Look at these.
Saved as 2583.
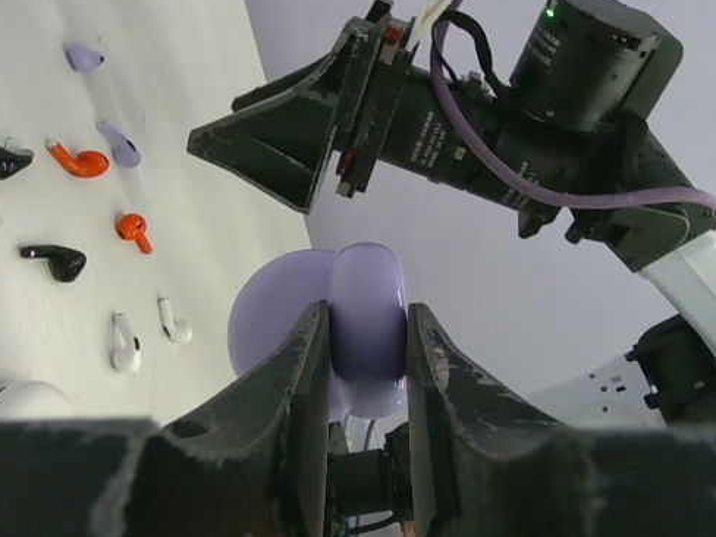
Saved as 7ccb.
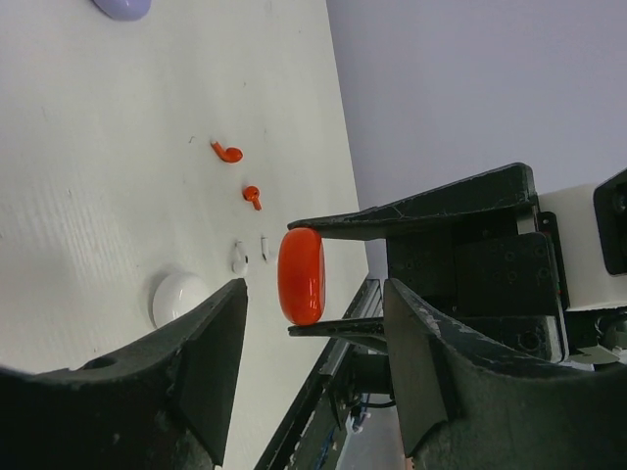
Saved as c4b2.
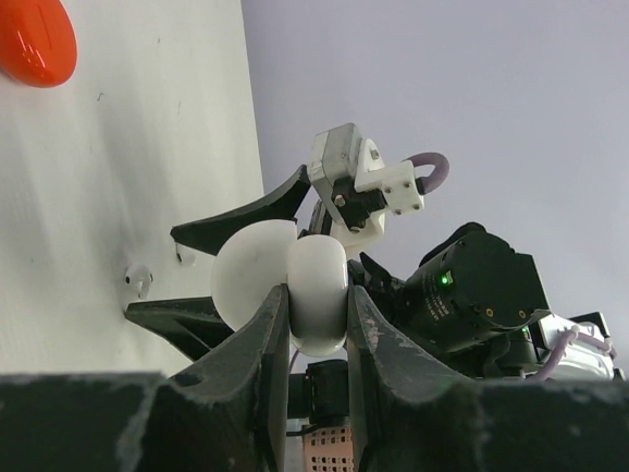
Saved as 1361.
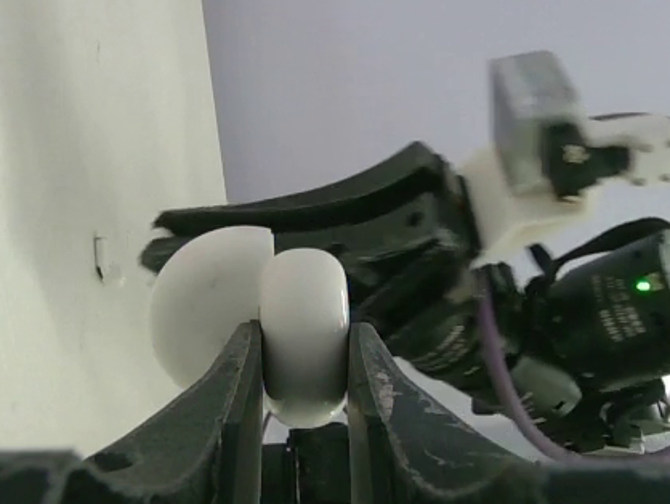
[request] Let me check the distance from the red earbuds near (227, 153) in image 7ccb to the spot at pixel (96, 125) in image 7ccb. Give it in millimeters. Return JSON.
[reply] {"result_mm": 132}
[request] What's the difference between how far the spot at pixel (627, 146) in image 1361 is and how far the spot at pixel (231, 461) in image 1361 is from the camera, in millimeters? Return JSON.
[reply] {"result_mm": 131}
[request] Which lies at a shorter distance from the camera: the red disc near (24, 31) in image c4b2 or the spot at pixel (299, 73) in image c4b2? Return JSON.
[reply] {"result": "red disc near (24, 31) in image c4b2"}
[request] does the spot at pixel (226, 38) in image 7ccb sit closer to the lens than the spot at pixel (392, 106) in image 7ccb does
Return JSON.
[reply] {"result": true}
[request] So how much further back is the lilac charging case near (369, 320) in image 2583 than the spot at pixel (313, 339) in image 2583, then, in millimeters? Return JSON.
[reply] {"result_mm": 25}
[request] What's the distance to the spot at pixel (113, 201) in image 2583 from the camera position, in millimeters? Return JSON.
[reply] {"result_mm": 334}
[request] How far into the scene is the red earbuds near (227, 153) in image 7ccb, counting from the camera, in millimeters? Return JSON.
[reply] {"result_mm": 353}
